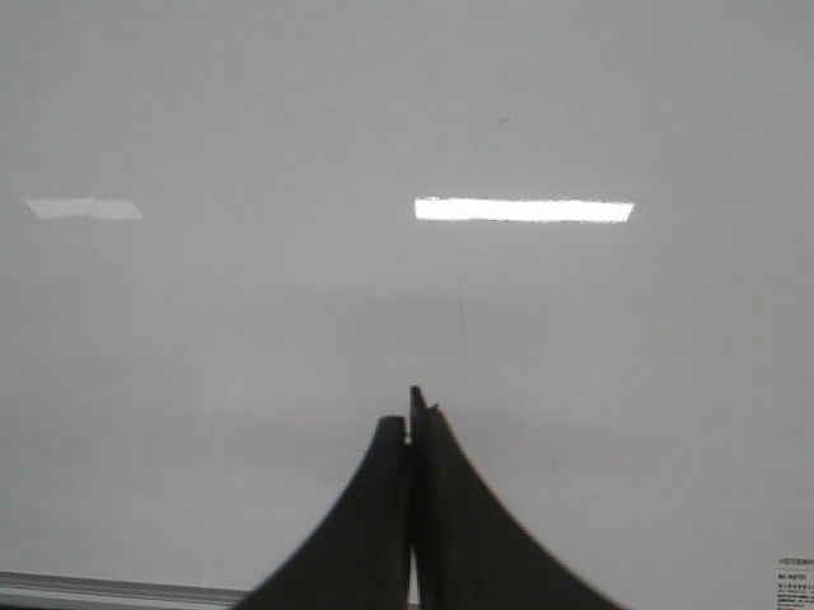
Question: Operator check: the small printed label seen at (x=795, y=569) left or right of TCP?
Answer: right

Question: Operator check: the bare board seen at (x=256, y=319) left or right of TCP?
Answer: left

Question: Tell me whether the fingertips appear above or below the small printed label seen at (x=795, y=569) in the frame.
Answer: above

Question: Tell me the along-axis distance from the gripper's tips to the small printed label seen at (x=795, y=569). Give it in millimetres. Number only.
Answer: 154

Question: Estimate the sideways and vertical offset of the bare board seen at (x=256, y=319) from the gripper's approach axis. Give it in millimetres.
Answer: left: 82, down: 59

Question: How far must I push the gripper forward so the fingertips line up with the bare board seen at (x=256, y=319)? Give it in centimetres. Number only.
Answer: 20.5

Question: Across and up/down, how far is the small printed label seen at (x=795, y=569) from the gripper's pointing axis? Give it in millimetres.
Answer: right: 196, down: 175

